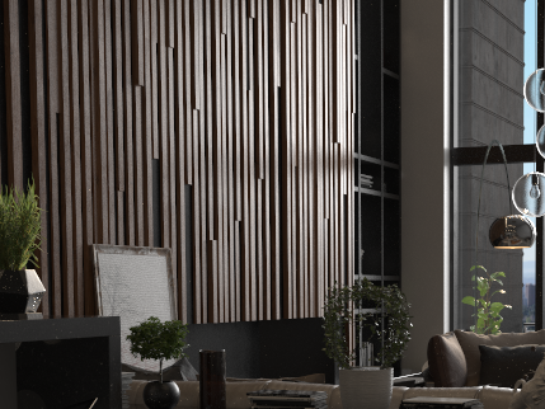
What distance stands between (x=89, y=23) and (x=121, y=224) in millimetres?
1047

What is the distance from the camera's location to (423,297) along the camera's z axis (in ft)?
33.6

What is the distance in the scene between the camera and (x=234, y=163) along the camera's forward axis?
290 inches

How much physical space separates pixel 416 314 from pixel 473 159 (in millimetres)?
1521

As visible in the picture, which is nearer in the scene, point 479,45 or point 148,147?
point 148,147

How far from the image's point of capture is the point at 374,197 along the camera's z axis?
32.9ft

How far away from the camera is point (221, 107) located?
23.8ft

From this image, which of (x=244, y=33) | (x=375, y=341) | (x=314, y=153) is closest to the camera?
(x=244, y=33)

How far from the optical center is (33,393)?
2978mm

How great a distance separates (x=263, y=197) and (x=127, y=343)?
1.93 meters

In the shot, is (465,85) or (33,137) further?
(465,85)

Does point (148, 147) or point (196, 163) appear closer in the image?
point (148, 147)

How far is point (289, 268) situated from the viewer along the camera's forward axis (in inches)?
312

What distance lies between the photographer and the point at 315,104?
8454 millimetres

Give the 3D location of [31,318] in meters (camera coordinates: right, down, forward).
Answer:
(-0.58, 0.28, 2.75)

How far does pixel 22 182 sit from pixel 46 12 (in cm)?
87

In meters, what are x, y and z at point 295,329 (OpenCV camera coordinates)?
(0.17, 0.96, 8.60)

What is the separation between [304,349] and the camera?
8.61m

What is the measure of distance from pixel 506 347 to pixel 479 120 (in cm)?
281

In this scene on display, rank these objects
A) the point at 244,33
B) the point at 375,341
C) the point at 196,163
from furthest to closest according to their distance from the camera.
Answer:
the point at 375,341
the point at 244,33
the point at 196,163

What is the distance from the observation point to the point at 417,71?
1042 centimetres

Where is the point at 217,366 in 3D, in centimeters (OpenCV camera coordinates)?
(-23, 67, 462)

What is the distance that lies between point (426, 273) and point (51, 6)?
5.30 meters
